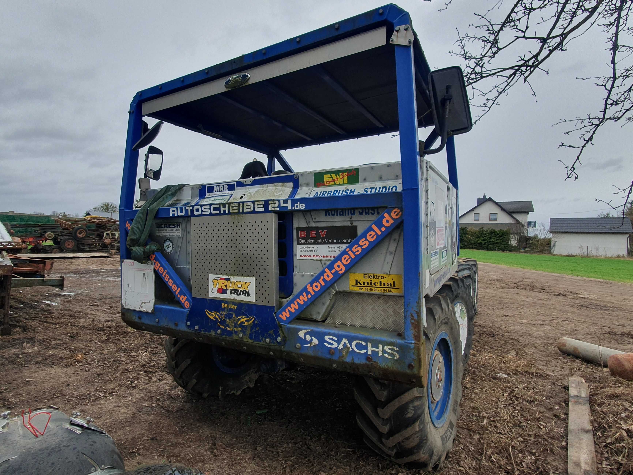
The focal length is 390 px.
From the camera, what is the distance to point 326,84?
3.28 m

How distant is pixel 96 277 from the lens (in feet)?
41.0

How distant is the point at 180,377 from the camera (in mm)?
3411

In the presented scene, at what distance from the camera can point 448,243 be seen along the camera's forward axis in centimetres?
372

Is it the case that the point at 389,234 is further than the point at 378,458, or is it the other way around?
the point at 378,458

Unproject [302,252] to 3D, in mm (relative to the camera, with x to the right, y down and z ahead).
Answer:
(-93, 103, 2583)

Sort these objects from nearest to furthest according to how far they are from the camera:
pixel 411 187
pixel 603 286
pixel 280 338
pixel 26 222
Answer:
pixel 411 187, pixel 280 338, pixel 603 286, pixel 26 222

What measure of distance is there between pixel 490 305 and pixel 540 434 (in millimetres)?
6731

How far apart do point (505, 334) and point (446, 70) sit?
17.4 ft

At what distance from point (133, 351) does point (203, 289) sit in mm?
2915

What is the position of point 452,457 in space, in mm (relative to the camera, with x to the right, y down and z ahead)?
(972, 1577, 2787)

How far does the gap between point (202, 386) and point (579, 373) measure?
4127mm

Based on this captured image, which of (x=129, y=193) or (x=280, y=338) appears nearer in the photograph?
(x=280, y=338)

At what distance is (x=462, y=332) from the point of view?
4118 mm

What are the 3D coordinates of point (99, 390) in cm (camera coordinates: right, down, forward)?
(-218, 153, 381)

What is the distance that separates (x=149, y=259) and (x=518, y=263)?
28565 mm

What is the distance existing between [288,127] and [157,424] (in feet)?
10.6

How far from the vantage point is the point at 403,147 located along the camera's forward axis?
2.13m

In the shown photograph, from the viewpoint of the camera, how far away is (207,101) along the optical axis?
3.49 metres

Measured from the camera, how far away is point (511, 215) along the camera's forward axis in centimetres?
5835

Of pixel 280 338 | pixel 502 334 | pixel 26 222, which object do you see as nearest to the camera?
pixel 280 338

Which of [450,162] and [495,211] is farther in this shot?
[495,211]

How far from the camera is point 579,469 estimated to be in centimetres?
258
